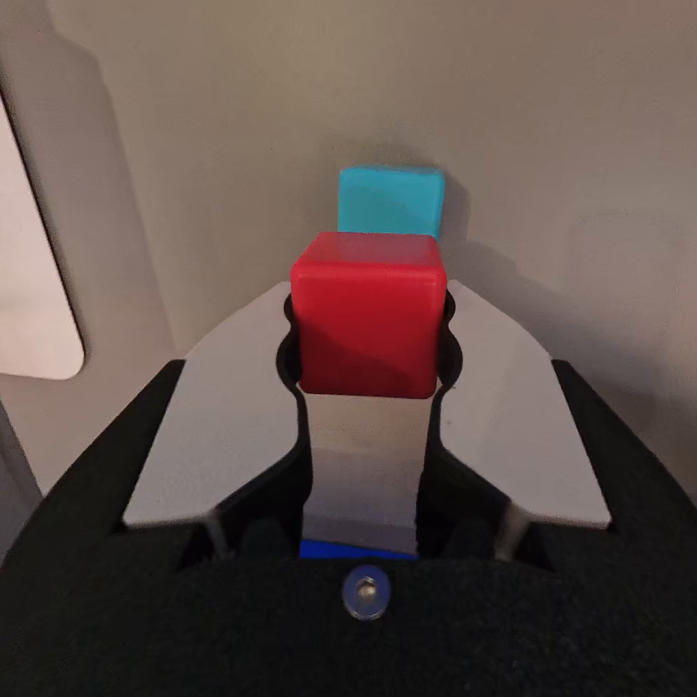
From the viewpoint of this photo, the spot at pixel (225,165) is 0.202 metres away.
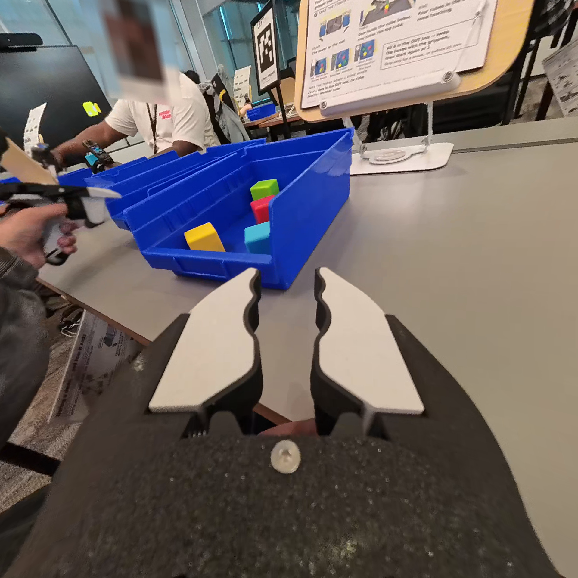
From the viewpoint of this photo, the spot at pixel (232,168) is 0.442 metres away.
